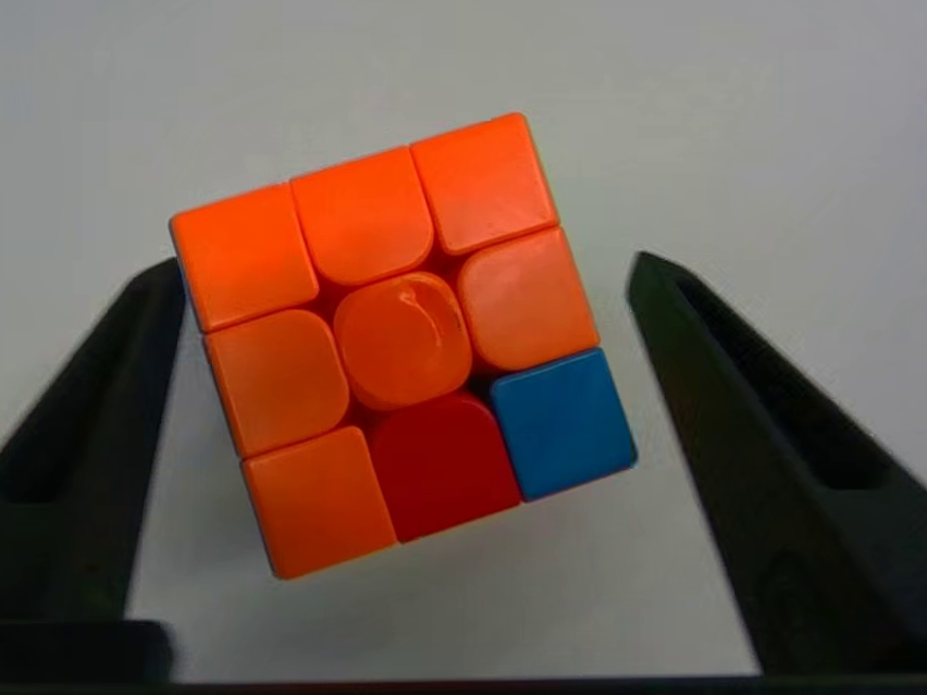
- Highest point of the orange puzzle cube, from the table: 63mm.
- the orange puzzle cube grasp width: 55mm.
